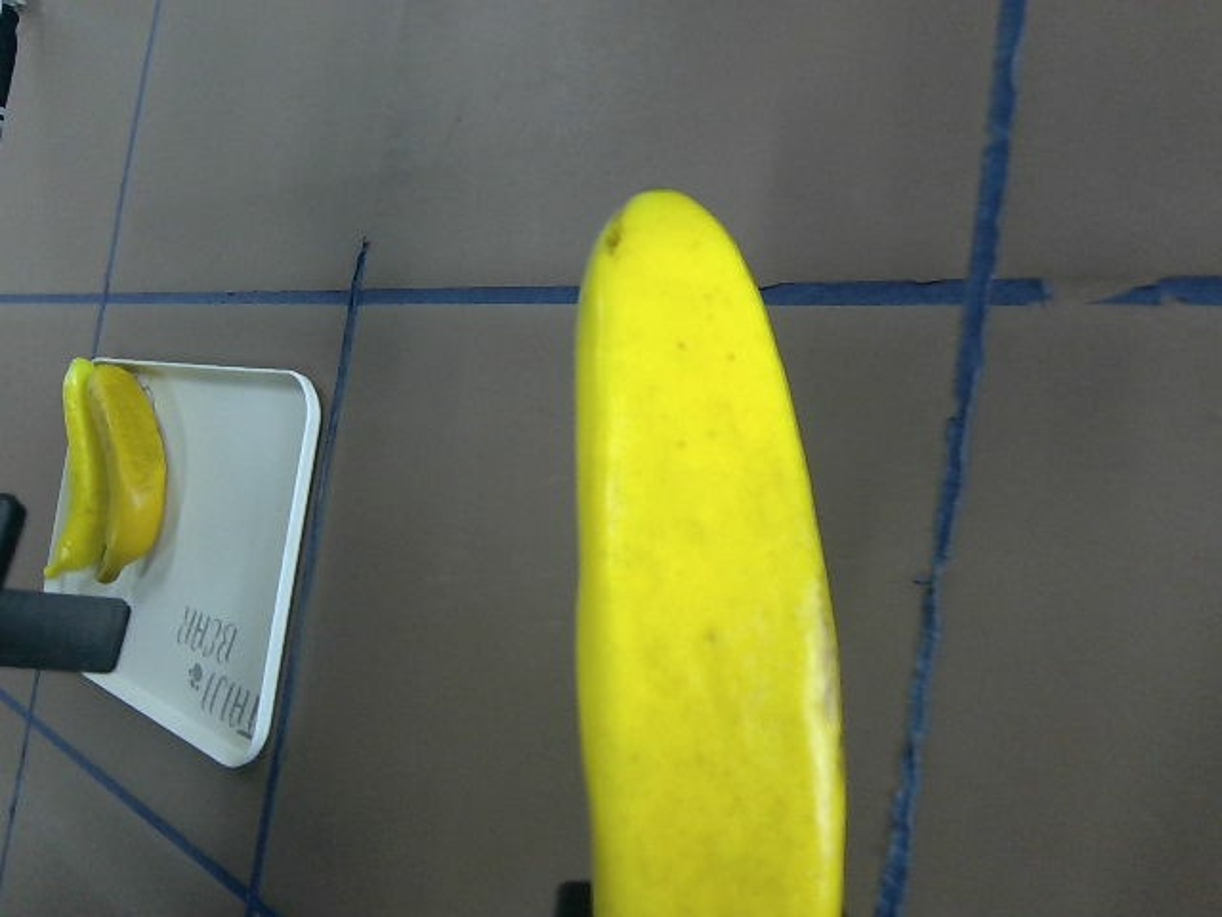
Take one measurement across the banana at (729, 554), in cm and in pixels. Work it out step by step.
True span ≈ 3.3 cm
Edges: (580, 561), (819, 550)
Apparent span = √((819 − 580)² + (561 − 550)²) = 239 px
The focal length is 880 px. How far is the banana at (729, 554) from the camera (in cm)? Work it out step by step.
Distance from the camera = focal length × true span / apparent span = 880 × 3.3 / 239 = 12.2 cm
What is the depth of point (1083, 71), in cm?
32.4
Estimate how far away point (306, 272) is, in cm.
62.7
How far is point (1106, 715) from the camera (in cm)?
29.5
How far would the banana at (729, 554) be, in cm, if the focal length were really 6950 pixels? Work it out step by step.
Distance from the camera = focal length × true span / apparent span = 6950 × 3.3 / 239 = 96.0 cm
